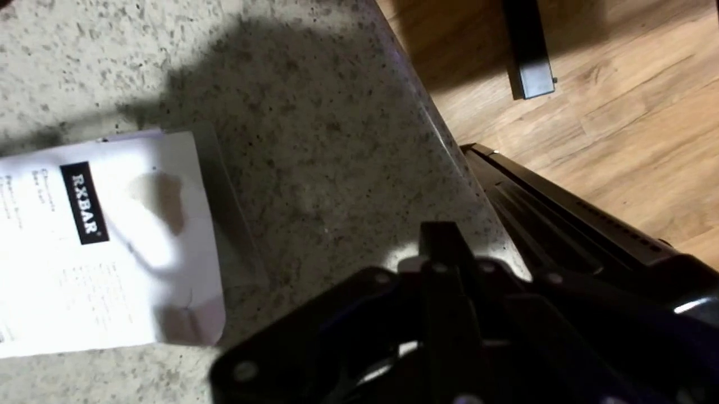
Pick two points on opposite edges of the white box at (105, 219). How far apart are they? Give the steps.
Real size ≈ 12.7 cm
Endpoints: (100, 139), (113, 347)
Size in pixels = √((113 − 100)² + (347 − 139)²) = 208 px
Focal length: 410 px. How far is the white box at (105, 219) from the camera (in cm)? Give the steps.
Distance = focal length × real size ÷ size in pixels = 410 × 12.7 ÷ 208 = 25.0 cm
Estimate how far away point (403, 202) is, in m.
0.27
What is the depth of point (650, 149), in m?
1.08
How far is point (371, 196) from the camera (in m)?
0.27
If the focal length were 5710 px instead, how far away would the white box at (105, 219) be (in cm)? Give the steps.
Distance = focal length × real size ÷ size in pixels = 5710 × 12.7 ÷ 208 = 348.6 cm
